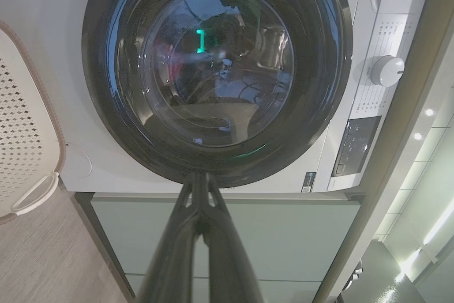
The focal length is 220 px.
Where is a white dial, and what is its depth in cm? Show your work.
Location: (386, 71)
Opposite edges: (371, 68), (402, 73)
Size in the image = sqrt((402 - 371)^2 + (73 - 68)^2) = 31 px
Real size: about 5.9 cm
Depth = focal length * real size / size in the image = 220 * 5.9 / 31 = 41.9 cm
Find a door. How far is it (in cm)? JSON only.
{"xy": [122, 131], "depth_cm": 46.2}
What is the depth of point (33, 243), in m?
0.551
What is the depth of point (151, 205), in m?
0.629
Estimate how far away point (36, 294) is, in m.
0.557
